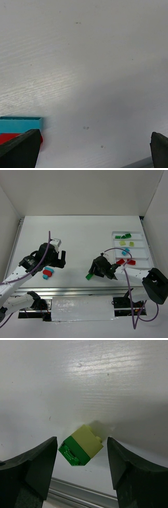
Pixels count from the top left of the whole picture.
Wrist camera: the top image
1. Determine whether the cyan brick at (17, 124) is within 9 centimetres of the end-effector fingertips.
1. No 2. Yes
1
